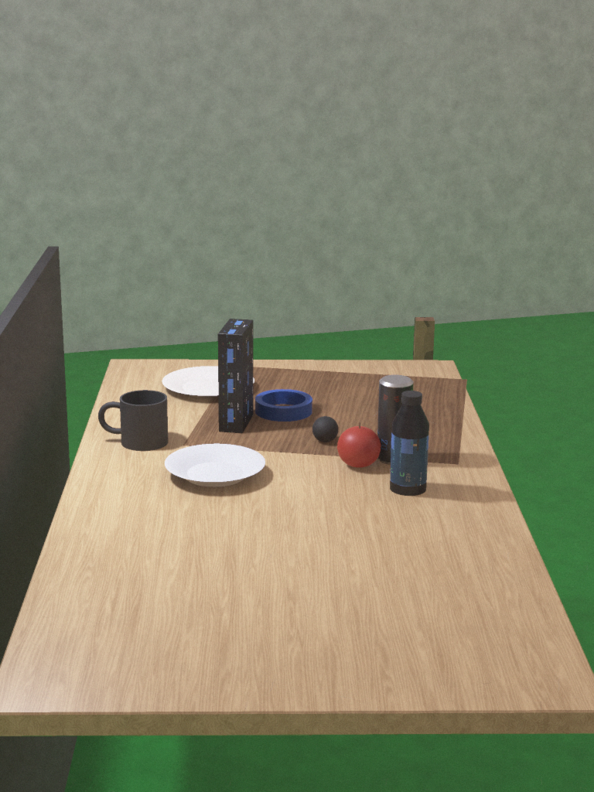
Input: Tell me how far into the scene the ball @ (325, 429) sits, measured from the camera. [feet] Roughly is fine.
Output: 7
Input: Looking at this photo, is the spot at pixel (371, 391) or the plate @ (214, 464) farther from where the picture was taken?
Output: spot at pixel (371, 391)
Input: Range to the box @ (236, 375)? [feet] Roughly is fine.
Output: 7
